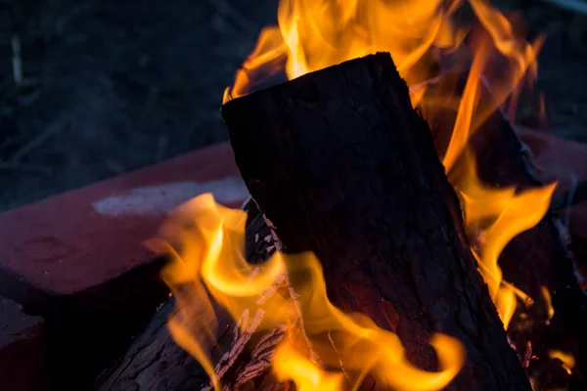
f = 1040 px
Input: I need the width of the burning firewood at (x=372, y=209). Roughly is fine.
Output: 13 centimeters
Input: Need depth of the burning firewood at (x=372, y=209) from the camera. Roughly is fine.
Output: 75 centimeters
